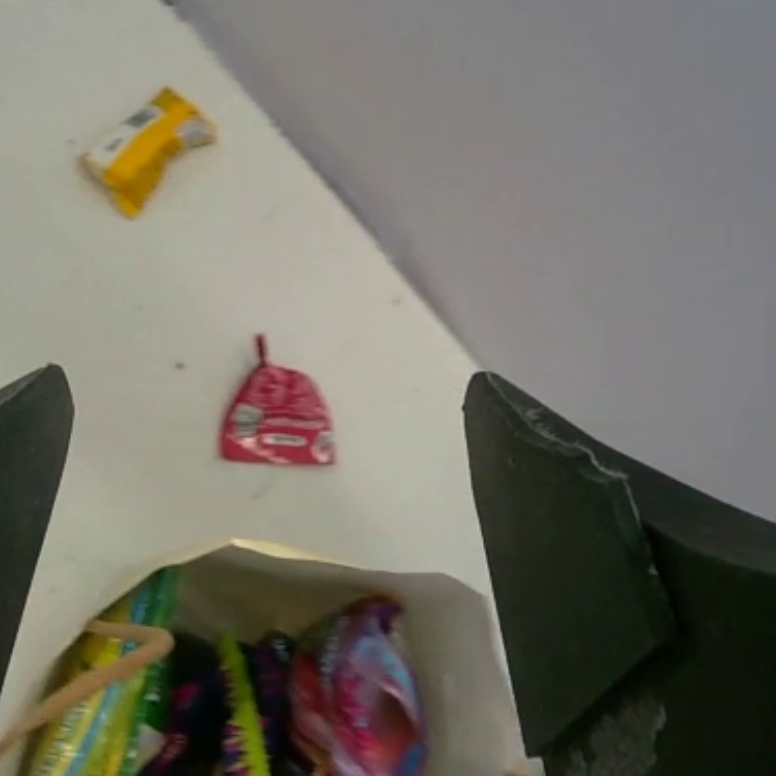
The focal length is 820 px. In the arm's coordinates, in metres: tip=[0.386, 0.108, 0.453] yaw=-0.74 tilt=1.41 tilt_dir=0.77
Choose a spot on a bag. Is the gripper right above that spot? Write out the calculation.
Bag: at (247, 590)
Where the gripper would land: (45, 642)
Error right in the picture ≈ 0.072 m
Error up in the picture ≈ 0.007 m
Picture right, in the arm's axes = (cos(yaw), sin(yaw)) = (cos(-0.74), sin(-0.74)) = (0.738, -0.674)
Picture up, in the arm's axes = (-sin(yaw), cos(yaw)) = (0.674, 0.738)
Move = error right × picture right + error up × picture up = 0.072 × (0.738, -0.674) + 0.007 × (0.674, 0.738) = (0.058, -0.043) m
New position = tip + move = (0.386, 0.108) + (0.058, -0.043) = (0.444, 0.065) m
Length of the move = √(0.058² + (-0.043)²) = 0.072 m
Lined up (within 0.02 m)? 0.072 ≥ 0.02, so no
